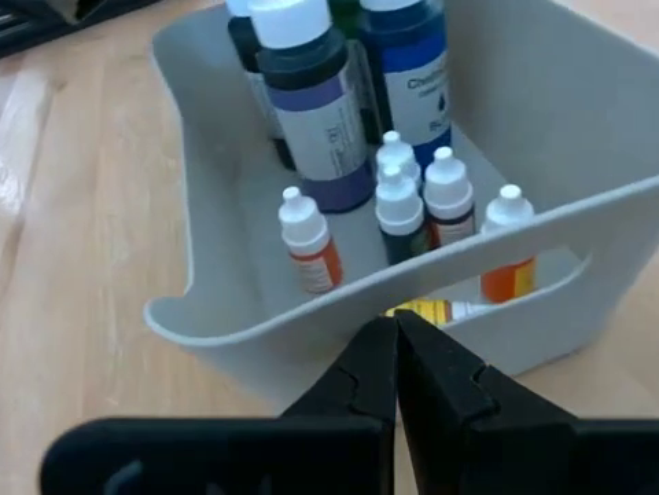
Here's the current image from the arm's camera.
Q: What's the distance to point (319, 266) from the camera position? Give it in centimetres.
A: About 17.9 centimeters
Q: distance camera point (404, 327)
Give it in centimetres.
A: About 9.2 centimeters
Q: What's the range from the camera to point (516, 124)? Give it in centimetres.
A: About 18.7 centimeters
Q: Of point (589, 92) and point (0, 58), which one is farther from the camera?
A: Point (0, 58)
